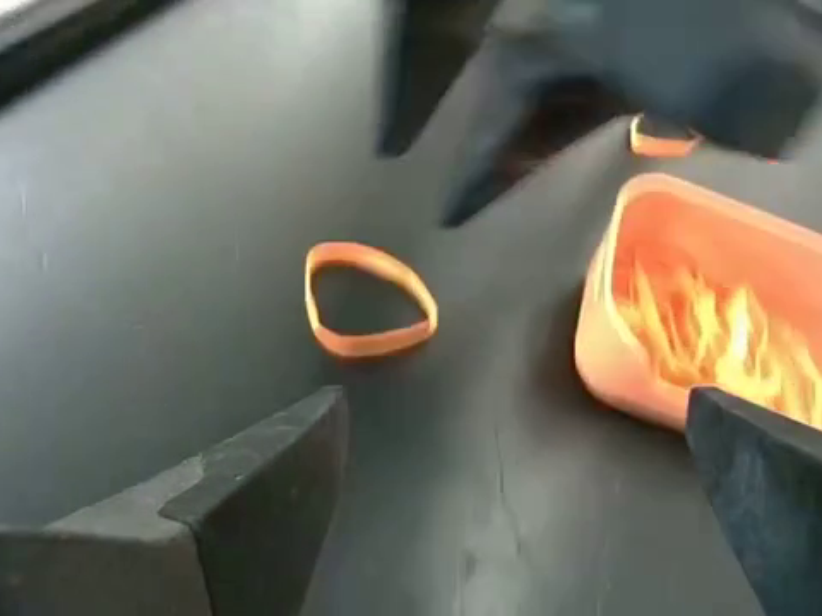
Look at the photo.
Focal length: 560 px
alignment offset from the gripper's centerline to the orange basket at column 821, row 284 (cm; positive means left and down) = [-17.1, 2.8]
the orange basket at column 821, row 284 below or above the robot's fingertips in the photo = above
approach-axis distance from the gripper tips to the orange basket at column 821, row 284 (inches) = 7.0
